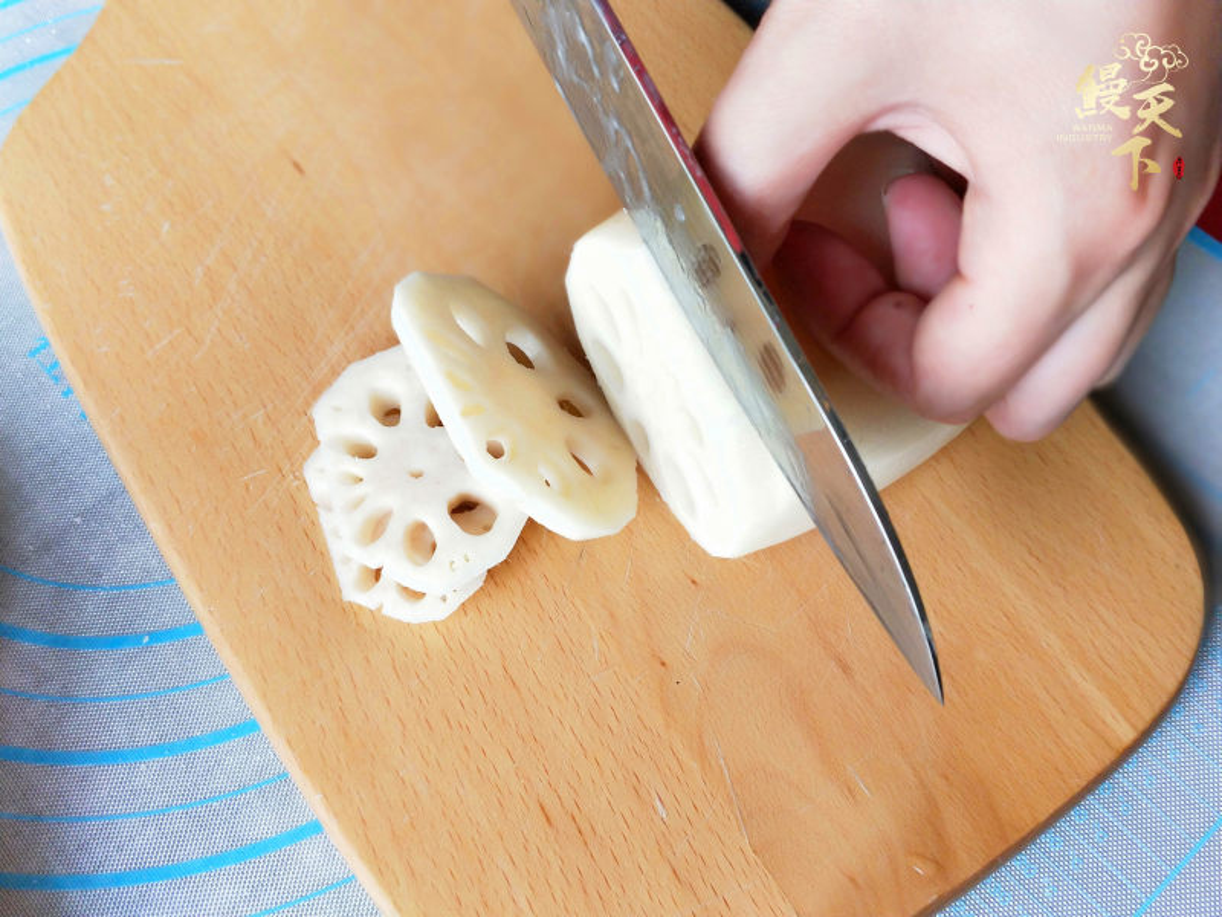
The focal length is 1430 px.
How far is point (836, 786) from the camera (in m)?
0.269
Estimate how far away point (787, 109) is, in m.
0.230
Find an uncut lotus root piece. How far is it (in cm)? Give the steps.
Location: (706, 408)
Edges: (565, 283), (883, 485)
Size in the image = sqrt((883 - 565)**2 + (485 - 283)**2) = 377 px
Actual size ~ 6.8 cm
Depth = focal length * actual size / size in the image = 1430 * 6.8 / 377 = 25.8 cm
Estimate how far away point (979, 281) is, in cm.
23.5
